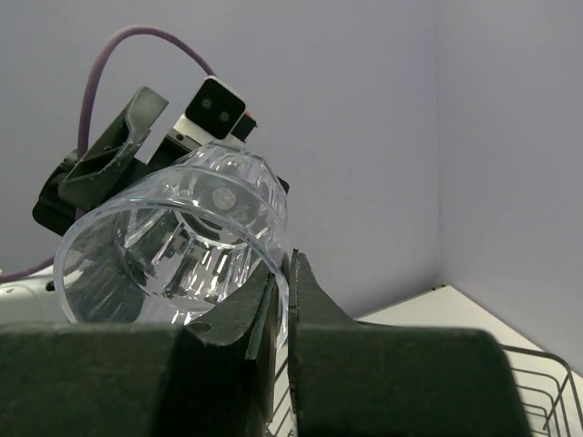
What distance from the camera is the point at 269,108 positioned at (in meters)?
0.660

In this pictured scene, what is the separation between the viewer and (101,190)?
0.709ft

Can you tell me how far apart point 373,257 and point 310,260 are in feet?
0.530

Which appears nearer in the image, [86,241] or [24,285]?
[86,241]

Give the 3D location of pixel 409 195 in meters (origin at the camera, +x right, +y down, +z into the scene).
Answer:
(0.257, -0.050, 0.831)

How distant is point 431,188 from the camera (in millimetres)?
847

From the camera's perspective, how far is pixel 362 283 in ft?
2.836

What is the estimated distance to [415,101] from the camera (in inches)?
29.94

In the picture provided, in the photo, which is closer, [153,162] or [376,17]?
[153,162]

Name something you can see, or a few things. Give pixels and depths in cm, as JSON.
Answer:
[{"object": "rack", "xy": [537, 387], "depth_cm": 60.1}]

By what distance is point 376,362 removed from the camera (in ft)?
0.104

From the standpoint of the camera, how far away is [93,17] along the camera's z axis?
0.529 metres

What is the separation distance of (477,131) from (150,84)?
23.79 inches

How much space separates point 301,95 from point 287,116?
4.8cm

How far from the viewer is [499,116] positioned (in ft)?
2.077

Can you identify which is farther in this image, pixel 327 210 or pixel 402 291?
pixel 402 291

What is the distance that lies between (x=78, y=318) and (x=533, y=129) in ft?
2.203

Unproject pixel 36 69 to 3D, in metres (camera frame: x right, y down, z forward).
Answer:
(-0.388, -0.219, 0.525)
